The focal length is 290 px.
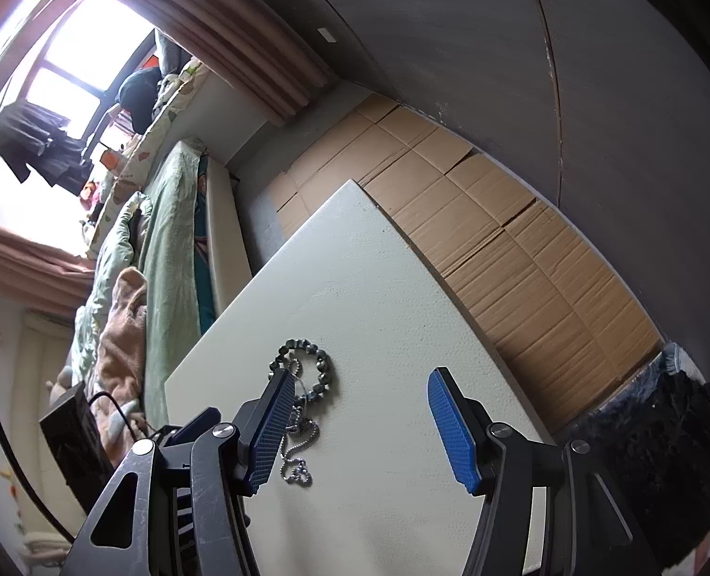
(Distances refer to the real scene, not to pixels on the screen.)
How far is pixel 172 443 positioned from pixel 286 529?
0.130 metres

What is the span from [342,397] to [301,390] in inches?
1.73

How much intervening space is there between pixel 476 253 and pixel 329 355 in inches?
20.83

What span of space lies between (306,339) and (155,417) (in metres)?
0.395

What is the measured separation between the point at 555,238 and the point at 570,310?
172mm

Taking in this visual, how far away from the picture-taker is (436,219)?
729 millimetres

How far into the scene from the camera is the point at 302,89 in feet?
4.119

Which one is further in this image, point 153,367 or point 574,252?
point 574,252

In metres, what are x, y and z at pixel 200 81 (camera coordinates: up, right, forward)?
(1.101, -0.812, 1.067)

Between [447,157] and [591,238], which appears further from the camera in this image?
[447,157]

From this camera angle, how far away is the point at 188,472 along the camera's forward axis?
2.37 inches

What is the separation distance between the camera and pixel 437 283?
194 millimetres

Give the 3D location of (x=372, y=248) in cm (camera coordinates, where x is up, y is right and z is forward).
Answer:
(3.2, 1.4, 23.7)

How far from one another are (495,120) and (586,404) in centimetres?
64.0

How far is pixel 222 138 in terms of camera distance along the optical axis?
1388 millimetres

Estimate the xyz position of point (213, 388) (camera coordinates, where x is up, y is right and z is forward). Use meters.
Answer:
(-0.121, -0.175, 0.310)

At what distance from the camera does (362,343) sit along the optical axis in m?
0.215

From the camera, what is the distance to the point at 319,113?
4.276 ft

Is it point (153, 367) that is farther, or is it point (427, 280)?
point (153, 367)

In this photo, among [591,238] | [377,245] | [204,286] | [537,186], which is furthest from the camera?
[204,286]

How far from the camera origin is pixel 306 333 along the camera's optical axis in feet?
0.825

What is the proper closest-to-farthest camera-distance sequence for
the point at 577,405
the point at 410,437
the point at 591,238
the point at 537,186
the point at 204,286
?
the point at 410,437 → the point at 577,405 → the point at 591,238 → the point at 537,186 → the point at 204,286

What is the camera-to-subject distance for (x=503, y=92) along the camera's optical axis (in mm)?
412
